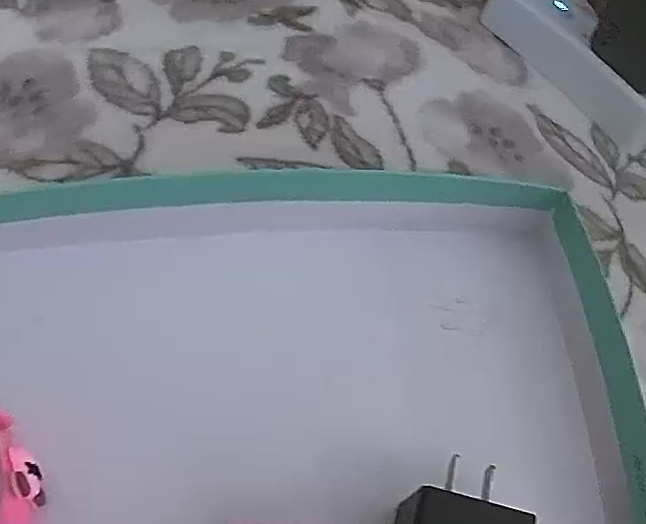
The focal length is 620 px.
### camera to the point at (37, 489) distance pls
About 6.1 inches.

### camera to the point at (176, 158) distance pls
About 9.7 inches.

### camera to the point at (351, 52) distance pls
About 11.8 inches.

